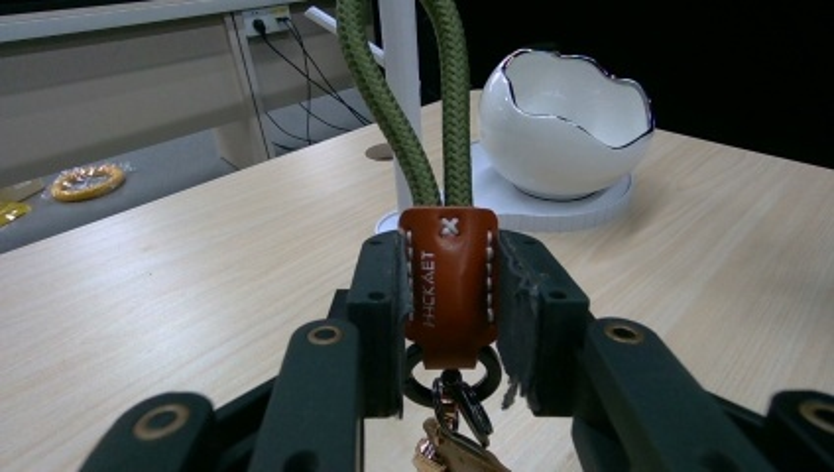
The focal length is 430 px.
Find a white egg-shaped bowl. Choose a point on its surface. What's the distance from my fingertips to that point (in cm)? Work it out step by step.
Where the fingertips would meet: at (453, 264), depth: about 11.4 cm
White egg-shaped bowl: at (545, 122), depth: about 28.9 cm
Forward = object depth - fingertip depth = 28.9 - 11.4 = 17.5 cm
Right of the fingertips: about 7.7 cm
Down from the fingertips: about -8.4 cm
Total distance = sqrt(forward^2 + right^2 + down^2) = sqrt(17.5^2 + 7.7^2 + (-8.4)^2) = 20.9 cm
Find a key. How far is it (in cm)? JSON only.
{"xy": [467, 455], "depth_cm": 9.0}
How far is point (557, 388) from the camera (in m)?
0.078
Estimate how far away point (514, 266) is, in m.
0.087
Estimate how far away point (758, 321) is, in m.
0.250
